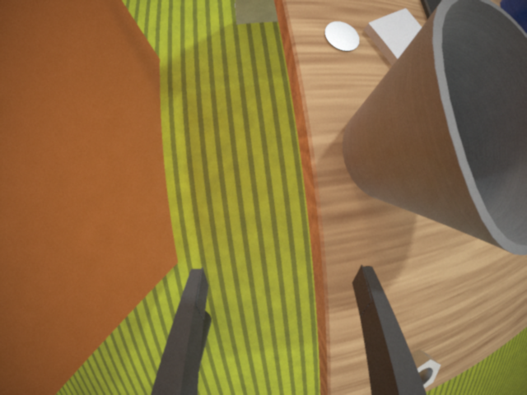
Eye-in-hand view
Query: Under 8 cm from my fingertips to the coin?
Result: no
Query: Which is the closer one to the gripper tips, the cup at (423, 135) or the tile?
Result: The cup sits closer.
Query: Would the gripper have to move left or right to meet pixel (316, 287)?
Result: Right, no doubt.
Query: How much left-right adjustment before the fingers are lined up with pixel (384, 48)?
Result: For pixel (384, 48): 7.4 cm right.
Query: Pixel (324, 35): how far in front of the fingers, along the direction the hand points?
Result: I'd say 11.4 cm.
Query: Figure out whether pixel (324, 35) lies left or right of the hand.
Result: Right.
